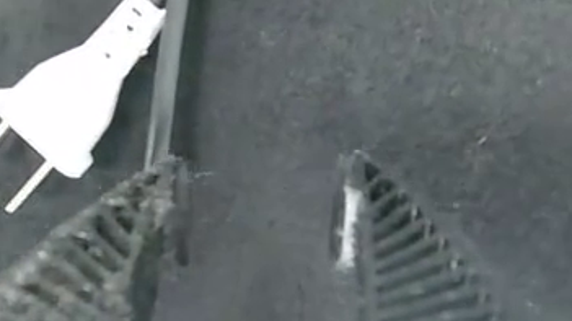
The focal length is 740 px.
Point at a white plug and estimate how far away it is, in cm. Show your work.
Location: (59, 106)
Edge pixels: (42, 62), (98, 139)
Span in the image = sqrt((98 - 42)**2 + (139 - 62)**2) = 95 px
Physical span ~ 1.9 cm
Distance from the camera = focal length * physical span / span in the image = 740 * 1.9 / 95 = 14.8 cm
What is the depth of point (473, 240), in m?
0.15
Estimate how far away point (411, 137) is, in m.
0.15
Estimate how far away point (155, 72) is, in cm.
15.8
